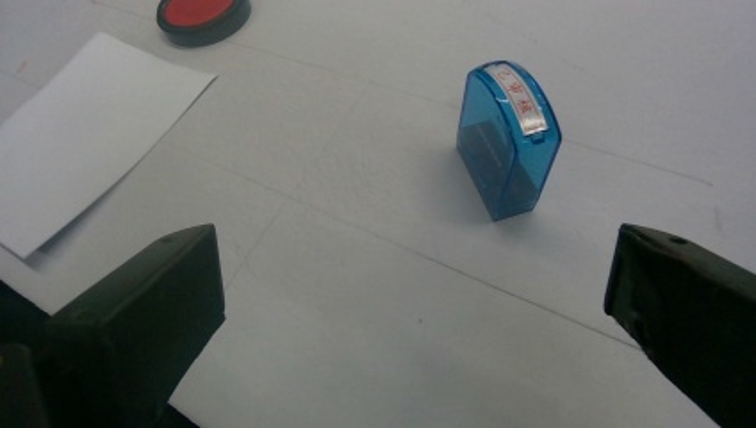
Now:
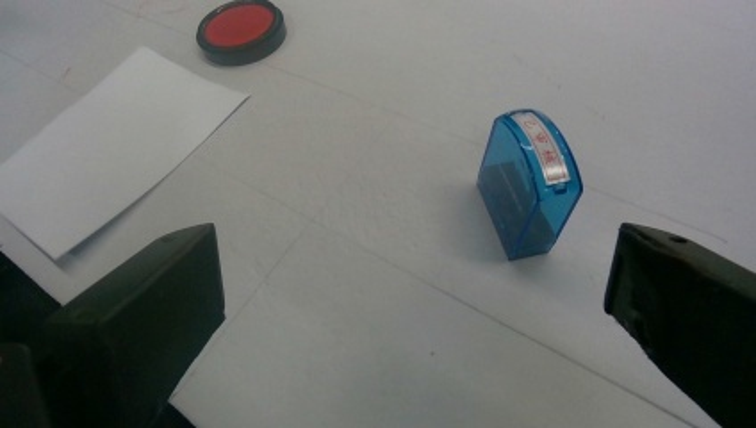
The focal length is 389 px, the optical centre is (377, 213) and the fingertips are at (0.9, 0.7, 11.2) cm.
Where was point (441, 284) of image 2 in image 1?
[425, 250]
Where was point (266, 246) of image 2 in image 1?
[244, 228]
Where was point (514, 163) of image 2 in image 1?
[491, 120]
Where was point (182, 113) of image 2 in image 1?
[148, 98]
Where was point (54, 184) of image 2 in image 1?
[17, 182]
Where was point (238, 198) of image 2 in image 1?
[212, 181]
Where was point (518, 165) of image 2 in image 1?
[495, 121]
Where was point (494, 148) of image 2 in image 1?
[470, 106]
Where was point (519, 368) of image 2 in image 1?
[509, 328]
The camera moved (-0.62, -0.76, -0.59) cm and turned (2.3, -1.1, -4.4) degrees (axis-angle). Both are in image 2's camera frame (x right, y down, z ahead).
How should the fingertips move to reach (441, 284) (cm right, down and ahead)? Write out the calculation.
Match in image 1: (425, 250)
Lens distortion: small
Without the rotation = (425, 250) rotated by (-2.3, 1.1, 4.4) degrees = (429, 270)
Parallax in y = 270 - 284 = -14 px
Pixels from centre = 270 - 213 = 57 px
Depth = (focal length * move down - pixels from centre * move ahead) / parallax = (389 * (-0.76) - 57 * (-0.59)) / (-14) = (-295.64 - (-33.63)) / (-14) = -262.01 / (-14) = 18.7 cm
Right of the camera = (x - centre x) * depth / focal length = (441 - 377) * 18.7 / 389 = 3.1 cm
Down from the camera = (y - centre y) * depth / focal length = (284 - 213) * 18.7 / 389 = 3.4 cm
From the fingertips = (right, down, depth) - fingertips = (3.1, 3.4, 18.7) - (0.9, 0.7, 11.2) = (2.2, 2.7, 7.5) cm
Would closing now pinch that exact spot? no
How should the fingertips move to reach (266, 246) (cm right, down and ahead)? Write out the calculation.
Match in image 1: (244, 228)
Lens distortion: small
Without the rotation = (244, 228) rotated by (-2.3, 1.1, 4.4) degrees = (251, 234)
Parallax in x = 251 - 266 = -15 px
Pixels from centre = 251 - 377 = -126 px
Depth = (focal length * move right - pixels from centre * move ahead) / parallax = (389 * (-0.62) - (-126) * (-0.59)) / (-15) = (-241.18 - 74.34) / (-15) = -315.52 / (-15) = 21.0 cm
Right of the camera = (x - centre x) * depth / focal length = (266 - 377) * 21.0 / 389 = -6.0 cm
Down from the camera = (y - centre y) * depth / focal length = (246 - 213) * 21.0 / 389 = 1.8 cm
From the fingertips = (right, down, depth) - fingertips = (-6.0, 1.8, 21.0) - (0.9, 0.7, 11.2) = (-6.9, 1.1, 9.8) cm
Would closing now pinch that exact spot? no
